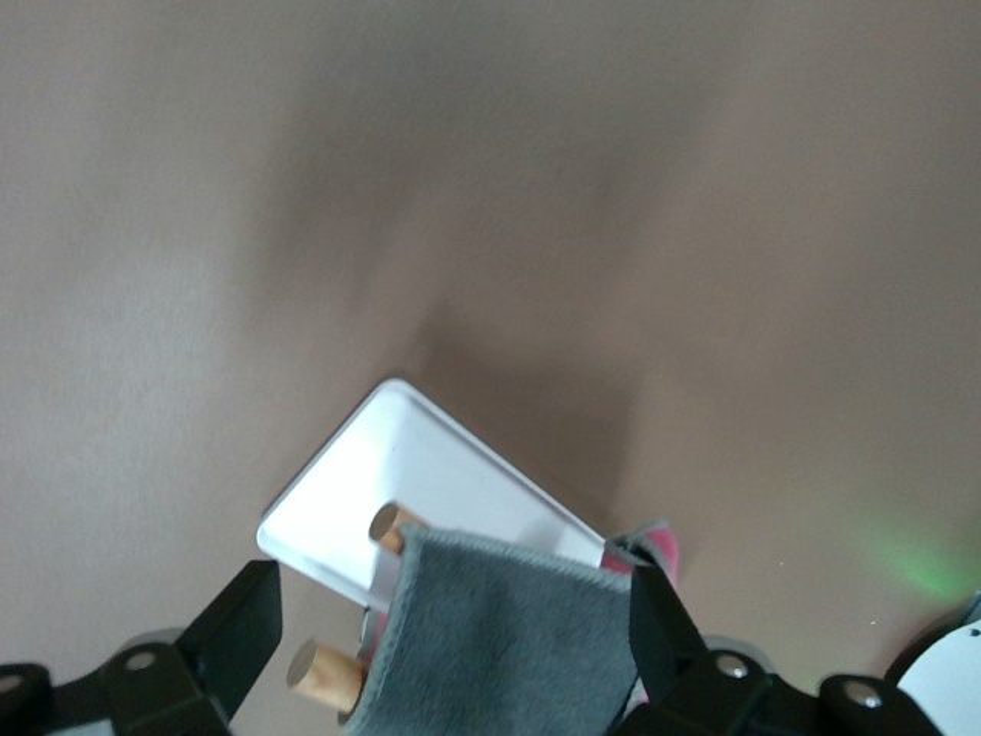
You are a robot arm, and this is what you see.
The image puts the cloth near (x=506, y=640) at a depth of 20.1cm.
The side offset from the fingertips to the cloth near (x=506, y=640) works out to 1.4cm to the right.
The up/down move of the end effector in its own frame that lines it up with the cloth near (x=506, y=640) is 3.1cm down.
